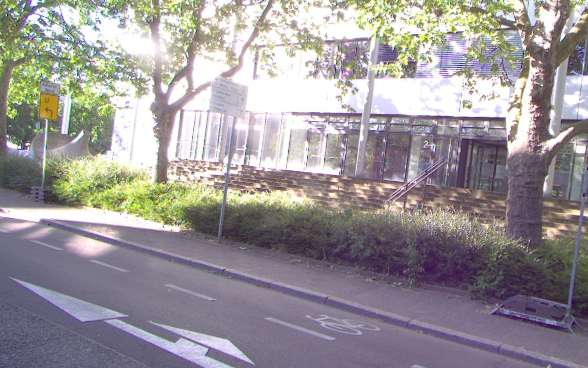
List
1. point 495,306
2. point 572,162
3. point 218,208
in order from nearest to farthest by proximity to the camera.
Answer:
point 495,306 → point 218,208 → point 572,162

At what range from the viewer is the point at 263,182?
21605mm

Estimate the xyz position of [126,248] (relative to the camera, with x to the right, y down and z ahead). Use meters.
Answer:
(-3.29, 1.26, 10.66)

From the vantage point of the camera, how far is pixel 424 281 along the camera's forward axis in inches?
337

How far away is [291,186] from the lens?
20.5 metres

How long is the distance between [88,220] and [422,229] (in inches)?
341

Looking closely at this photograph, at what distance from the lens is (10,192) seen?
18.7m

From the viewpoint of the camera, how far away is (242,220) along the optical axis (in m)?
11.8

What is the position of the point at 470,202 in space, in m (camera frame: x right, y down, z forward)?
(5.85, 0.59, 16.05)

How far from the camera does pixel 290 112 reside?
28321 mm

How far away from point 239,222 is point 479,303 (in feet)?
19.7

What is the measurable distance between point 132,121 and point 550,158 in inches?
1331

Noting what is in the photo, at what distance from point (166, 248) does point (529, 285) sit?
23.0 feet

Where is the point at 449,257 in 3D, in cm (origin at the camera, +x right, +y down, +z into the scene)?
(266, 122, 828)

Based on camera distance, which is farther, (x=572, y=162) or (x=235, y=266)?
(x=572, y=162)

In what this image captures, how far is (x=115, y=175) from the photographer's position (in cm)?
1655

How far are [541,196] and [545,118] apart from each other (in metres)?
1.29

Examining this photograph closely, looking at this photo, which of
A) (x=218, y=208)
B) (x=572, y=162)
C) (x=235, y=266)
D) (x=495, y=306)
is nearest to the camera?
(x=495, y=306)

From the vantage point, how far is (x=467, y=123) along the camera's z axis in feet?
86.4

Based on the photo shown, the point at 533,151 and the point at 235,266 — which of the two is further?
the point at 235,266

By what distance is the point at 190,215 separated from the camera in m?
12.8

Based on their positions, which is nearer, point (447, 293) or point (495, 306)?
point (495, 306)

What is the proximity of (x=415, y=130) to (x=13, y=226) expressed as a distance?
1754cm
